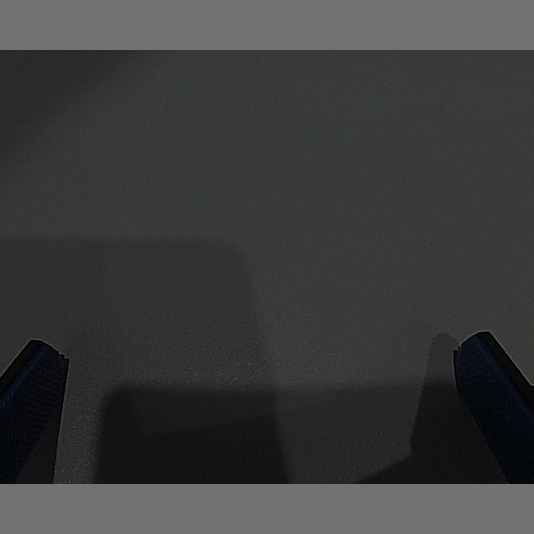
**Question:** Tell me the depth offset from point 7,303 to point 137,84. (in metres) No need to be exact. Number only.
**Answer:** 0.04

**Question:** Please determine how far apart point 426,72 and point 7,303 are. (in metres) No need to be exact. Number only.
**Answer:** 0.17

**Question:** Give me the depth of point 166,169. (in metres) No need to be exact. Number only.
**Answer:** 0.15

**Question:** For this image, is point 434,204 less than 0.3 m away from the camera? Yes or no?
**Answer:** yes

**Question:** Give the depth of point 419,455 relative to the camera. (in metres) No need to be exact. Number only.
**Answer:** 0.11

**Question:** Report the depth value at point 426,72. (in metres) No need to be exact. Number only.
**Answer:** 0.17

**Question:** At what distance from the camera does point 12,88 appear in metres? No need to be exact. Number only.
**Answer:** 0.17

